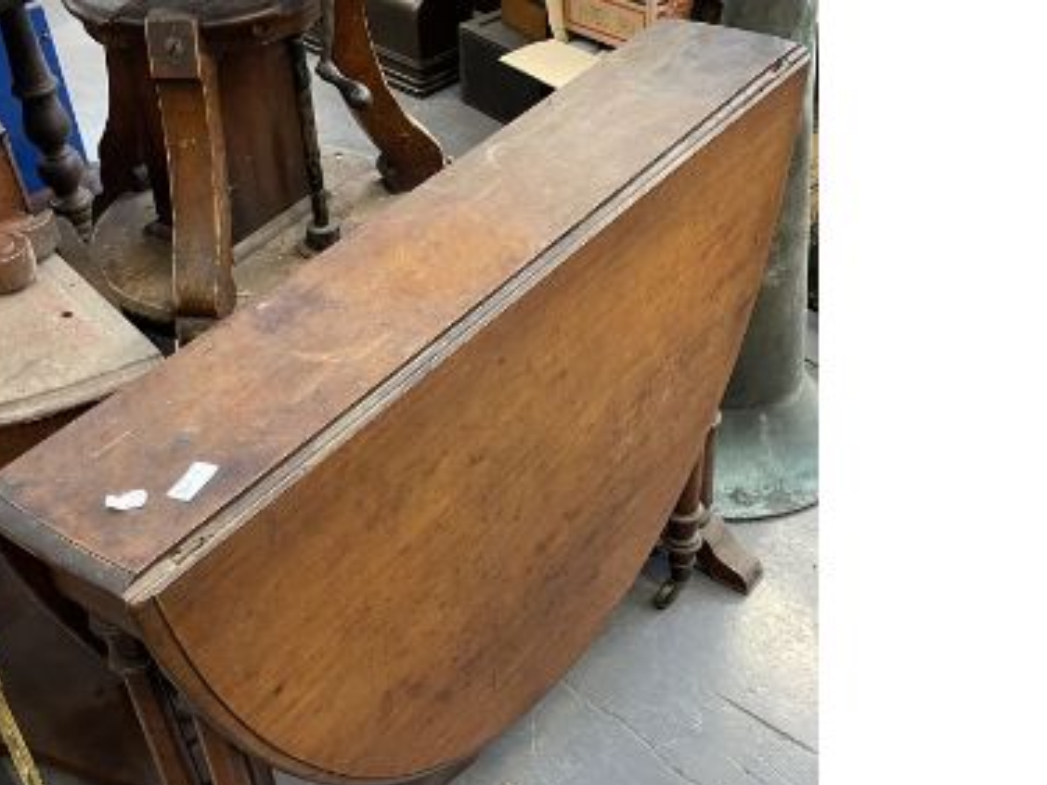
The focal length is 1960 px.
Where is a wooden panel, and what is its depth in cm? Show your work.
Position in the image: (438, 424)
Endpoints: (171, 675), (800, 79)
Size in the image = √((800 − 171)² + (675 − 79)²) = 867 px
Actual size ≈ 80.5 cm
Depth = focal length × actual size / size in the image = 1960 × 80.5 / 867 = 182.0 cm
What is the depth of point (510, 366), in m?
1.808
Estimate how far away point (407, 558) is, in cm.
178.3
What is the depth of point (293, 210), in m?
2.325
